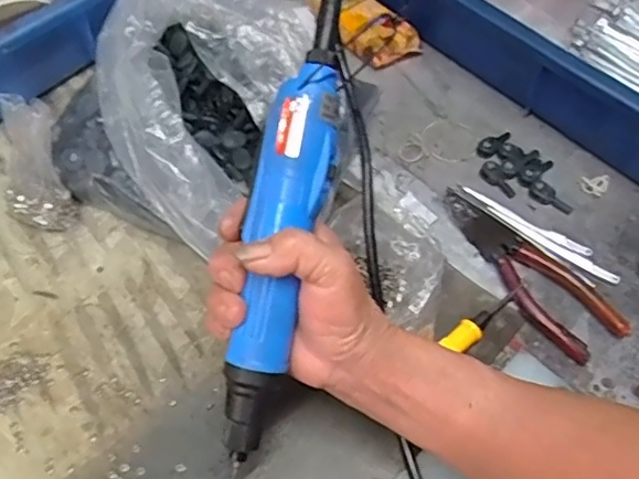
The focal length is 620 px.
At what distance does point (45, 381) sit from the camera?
389 mm

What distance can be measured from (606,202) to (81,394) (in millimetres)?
395

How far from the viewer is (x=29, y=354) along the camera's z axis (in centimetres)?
39.8

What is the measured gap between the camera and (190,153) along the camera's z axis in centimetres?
41.8

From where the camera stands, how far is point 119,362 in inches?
15.69

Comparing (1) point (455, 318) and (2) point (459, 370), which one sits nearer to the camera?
(2) point (459, 370)

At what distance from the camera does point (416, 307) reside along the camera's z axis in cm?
37.5

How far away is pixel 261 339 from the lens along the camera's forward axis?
318 mm

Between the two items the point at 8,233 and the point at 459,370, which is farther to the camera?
the point at 8,233

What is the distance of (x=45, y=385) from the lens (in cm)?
38.8

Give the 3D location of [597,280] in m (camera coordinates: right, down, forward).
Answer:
(0.193, 0.029, 0.432)

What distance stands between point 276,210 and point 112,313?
16.3 cm

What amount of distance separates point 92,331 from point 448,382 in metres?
0.24

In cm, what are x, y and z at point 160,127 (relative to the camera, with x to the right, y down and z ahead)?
(-10.5, -7.4, 40.5)

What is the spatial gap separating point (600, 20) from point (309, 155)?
0.38 m

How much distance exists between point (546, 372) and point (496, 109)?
23.7 centimetres

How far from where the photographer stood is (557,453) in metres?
0.31

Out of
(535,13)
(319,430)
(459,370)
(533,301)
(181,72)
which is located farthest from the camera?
(535,13)

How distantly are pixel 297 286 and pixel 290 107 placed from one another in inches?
3.63

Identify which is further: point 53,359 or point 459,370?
point 53,359

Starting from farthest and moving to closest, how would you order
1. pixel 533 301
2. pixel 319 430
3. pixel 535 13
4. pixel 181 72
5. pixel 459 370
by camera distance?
pixel 535 13 → pixel 181 72 → pixel 533 301 → pixel 319 430 → pixel 459 370

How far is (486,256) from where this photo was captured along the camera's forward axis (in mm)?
443

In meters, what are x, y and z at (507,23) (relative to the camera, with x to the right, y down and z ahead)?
(0.142, -0.164, 0.471)
